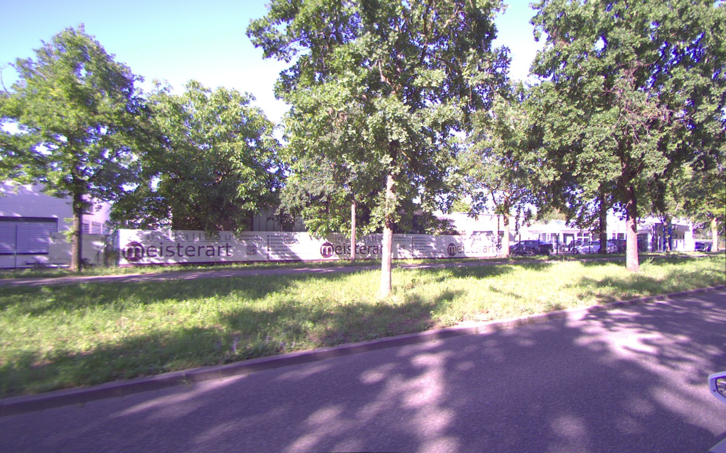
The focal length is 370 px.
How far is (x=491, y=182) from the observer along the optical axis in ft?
81.9

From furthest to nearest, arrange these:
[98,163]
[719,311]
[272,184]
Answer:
1. [272,184]
2. [98,163]
3. [719,311]

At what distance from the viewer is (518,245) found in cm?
3527

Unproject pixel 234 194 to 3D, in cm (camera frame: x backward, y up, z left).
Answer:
(-1858, 168, 654)

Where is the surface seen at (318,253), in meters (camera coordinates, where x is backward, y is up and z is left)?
(-22.24, -1.40, 2.83)

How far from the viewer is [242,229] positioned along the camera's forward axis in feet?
66.2

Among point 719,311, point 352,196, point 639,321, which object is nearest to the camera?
point 639,321

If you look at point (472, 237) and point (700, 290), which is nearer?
point (700, 290)

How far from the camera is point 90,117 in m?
12.7

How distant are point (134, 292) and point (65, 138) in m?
8.16

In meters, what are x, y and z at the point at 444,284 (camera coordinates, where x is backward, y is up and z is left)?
(-10.27, -1.45, -2.18)

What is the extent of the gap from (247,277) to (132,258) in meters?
10.3

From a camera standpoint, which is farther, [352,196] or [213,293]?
[352,196]

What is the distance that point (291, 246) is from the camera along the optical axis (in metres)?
21.4

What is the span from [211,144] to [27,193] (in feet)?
31.9

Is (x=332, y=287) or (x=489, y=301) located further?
(x=332, y=287)

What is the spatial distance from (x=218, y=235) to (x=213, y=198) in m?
1.94

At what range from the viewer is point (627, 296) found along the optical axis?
29.9 feet

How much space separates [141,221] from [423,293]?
18766 millimetres

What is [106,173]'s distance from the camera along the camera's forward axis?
15.2 m

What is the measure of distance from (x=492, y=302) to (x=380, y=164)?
4.72 meters

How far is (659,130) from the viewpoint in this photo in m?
13.0

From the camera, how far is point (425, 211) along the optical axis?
10.7 meters
